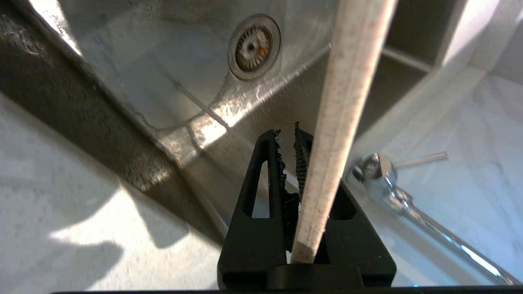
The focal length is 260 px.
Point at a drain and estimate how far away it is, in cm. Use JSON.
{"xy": [253, 50], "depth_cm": 47.8}
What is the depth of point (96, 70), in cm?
32.9
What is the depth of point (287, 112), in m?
0.513
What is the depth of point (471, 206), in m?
0.453
